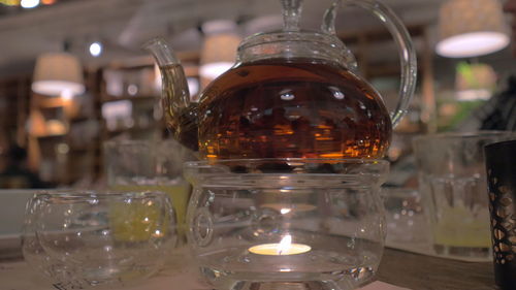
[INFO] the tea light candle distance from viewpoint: 39 cm
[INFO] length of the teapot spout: 7 cm
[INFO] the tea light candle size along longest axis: 4 cm
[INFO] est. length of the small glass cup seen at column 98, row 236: 9 cm
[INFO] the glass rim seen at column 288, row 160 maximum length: 11 cm
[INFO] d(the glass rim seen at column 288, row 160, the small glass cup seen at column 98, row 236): 13 cm
